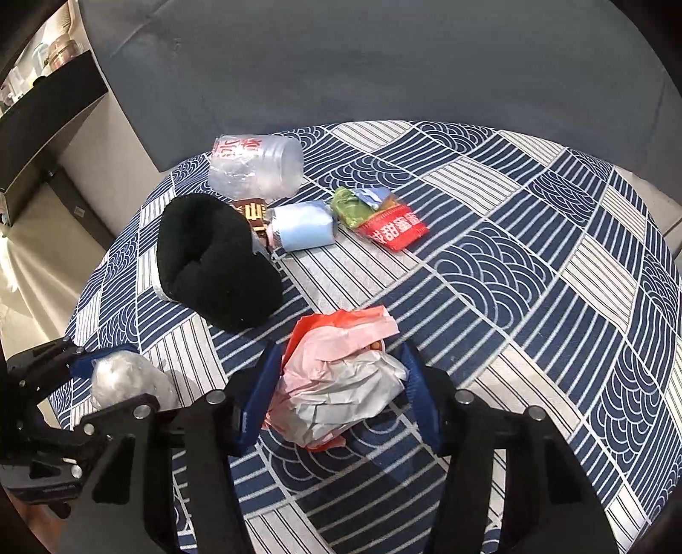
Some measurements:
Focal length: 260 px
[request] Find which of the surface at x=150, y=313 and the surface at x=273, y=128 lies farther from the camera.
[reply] The surface at x=273, y=128 is the more distant one.
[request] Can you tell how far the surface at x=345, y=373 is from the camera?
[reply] It's about 91 mm away.
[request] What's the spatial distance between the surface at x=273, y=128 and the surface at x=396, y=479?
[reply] The distance is about 416 mm.
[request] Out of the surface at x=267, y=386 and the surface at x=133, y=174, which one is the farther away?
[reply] Looks like the surface at x=133, y=174.
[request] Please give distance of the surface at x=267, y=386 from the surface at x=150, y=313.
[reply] Around 179 mm.
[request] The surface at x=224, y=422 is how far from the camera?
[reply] Roughly 68 mm from the viewpoint.
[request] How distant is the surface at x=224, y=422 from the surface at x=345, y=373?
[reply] Best guess: 46 mm.
